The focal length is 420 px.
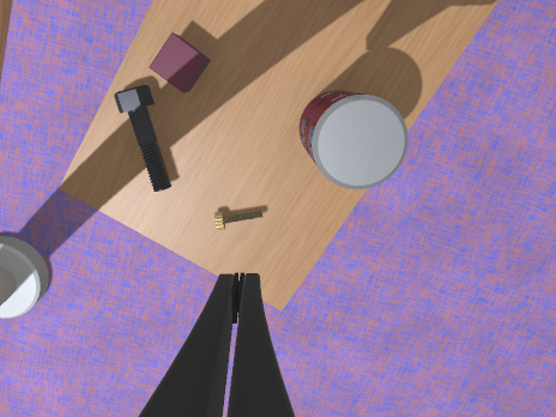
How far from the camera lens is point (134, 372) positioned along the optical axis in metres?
0.506

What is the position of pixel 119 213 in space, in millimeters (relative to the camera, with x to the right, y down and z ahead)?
(-172, 6, 442)

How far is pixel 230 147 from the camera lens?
0.426 m

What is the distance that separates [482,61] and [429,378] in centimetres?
36.4

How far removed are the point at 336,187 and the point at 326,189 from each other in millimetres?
10

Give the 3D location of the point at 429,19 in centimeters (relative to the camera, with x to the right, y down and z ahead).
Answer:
(14.5, -18.1, 39.8)

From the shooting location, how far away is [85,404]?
1.696ft

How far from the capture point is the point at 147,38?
1.278 ft

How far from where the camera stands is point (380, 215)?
459mm

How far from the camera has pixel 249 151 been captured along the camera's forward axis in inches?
16.87

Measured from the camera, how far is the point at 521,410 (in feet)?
1.790

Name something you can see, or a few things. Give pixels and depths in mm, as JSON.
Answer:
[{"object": "can", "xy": [354, 138], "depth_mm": 319}, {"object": "bolt", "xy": [234, 218], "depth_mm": 437}, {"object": "cube", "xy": [180, 62], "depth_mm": 363}]

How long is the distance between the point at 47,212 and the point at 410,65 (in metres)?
0.409

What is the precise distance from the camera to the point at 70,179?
1.403 feet
